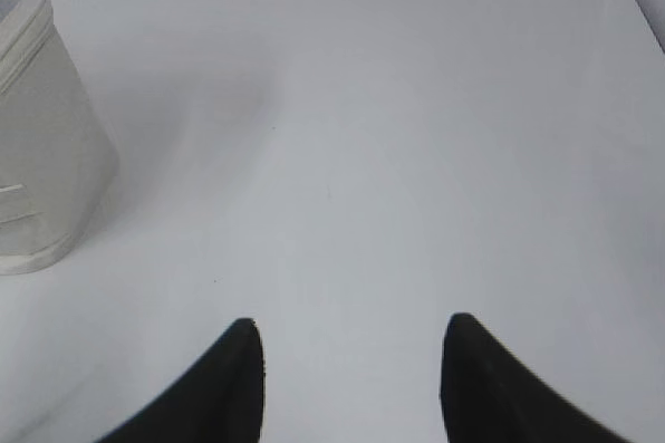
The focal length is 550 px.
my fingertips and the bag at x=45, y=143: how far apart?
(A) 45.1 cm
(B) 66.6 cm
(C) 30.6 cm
C
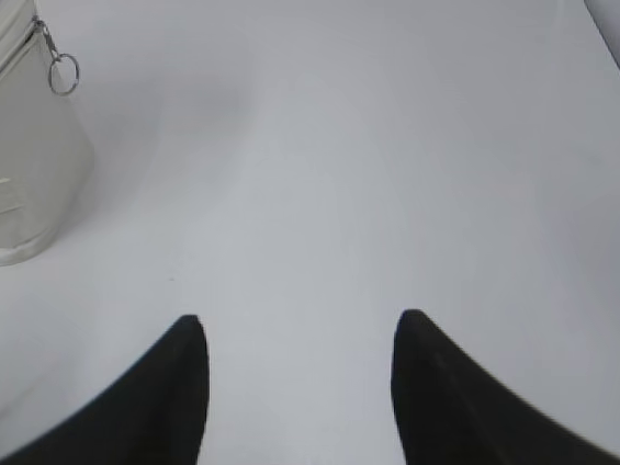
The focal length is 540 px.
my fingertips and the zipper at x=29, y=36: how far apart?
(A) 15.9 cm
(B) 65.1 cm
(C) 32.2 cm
C
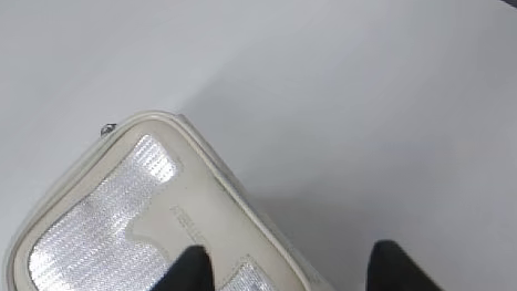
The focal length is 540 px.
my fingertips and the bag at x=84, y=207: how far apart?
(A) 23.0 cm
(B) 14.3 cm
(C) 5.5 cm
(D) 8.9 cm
A
